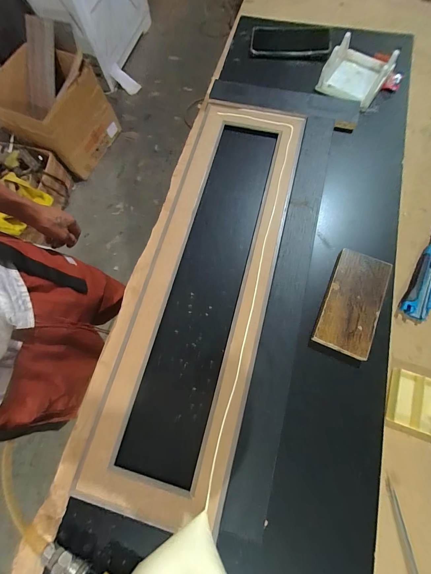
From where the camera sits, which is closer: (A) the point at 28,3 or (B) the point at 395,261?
(B) the point at 395,261

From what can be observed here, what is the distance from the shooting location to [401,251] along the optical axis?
41.2 cm

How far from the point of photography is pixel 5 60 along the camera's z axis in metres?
1.31

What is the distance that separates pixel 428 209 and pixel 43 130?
5.230 ft

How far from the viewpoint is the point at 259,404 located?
34.1cm

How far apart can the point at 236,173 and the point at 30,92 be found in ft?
5.32

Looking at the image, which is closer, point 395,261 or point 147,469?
point 147,469

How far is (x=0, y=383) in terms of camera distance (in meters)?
0.36

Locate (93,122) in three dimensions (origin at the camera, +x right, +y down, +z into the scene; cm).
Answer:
(-67.3, -91.1, 140.5)

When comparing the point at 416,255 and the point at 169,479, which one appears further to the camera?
the point at 416,255

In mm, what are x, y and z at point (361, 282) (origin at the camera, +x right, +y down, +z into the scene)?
(219, -6, 380)

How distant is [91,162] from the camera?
144.9cm

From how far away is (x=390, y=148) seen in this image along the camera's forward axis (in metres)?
0.46

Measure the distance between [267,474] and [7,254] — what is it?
1.612 feet

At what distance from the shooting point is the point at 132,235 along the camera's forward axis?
1399mm

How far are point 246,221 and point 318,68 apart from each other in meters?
0.39

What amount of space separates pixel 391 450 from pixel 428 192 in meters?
0.41

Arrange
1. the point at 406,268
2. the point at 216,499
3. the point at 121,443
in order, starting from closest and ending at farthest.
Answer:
1. the point at 216,499
2. the point at 121,443
3. the point at 406,268

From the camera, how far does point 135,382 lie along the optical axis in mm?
363

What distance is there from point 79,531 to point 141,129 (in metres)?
1.76

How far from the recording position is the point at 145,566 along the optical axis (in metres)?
0.25

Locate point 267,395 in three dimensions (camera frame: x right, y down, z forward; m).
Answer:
(0.070, 0.147, 0.343)

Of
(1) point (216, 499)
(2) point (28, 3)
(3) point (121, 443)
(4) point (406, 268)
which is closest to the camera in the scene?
(1) point (216, 499)
